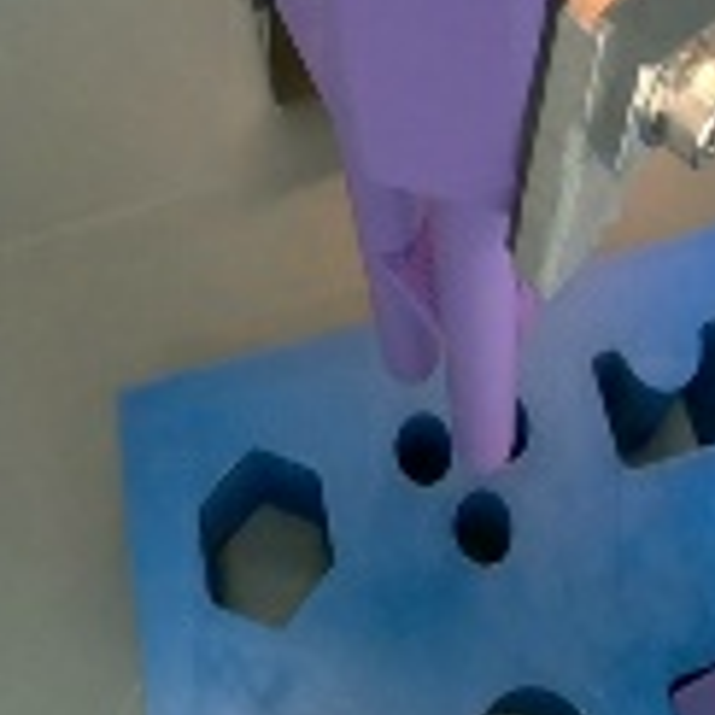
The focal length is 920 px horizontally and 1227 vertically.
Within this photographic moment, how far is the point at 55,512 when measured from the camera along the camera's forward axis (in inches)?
13.41

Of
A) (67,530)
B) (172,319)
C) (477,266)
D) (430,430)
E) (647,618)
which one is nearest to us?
(477,266)

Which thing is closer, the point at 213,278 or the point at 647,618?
the point at 647,618

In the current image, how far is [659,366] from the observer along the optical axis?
310 mm

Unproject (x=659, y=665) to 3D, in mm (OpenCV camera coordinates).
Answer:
(91, 69, 281)

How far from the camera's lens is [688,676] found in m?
0.287

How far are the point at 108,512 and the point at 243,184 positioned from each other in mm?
115

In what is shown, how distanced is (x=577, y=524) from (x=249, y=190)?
0.172 m

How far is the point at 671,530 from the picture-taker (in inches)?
11.56

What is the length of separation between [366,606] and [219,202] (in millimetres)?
155

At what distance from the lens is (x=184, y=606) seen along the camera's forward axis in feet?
0.928

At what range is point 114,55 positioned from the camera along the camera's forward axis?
40.2cm

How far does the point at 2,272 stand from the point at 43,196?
0.097 ft

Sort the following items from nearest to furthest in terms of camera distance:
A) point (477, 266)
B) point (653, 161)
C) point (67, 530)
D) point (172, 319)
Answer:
point (477, 266), point (67, 530), point (172, 319), point (653, 161)

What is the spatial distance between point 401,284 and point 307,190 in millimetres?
174

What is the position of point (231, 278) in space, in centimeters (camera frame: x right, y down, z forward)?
(-5.1, -2.4, 37.1)

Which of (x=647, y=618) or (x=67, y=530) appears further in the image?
(x=67, y=530)

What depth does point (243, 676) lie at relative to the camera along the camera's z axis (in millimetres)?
277

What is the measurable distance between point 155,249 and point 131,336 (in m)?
0.030

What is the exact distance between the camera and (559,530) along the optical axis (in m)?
0.293

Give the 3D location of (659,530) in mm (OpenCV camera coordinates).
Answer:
(95, 41, 294)

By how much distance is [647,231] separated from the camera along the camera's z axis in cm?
38.3

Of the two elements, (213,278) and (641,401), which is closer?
(641,401)
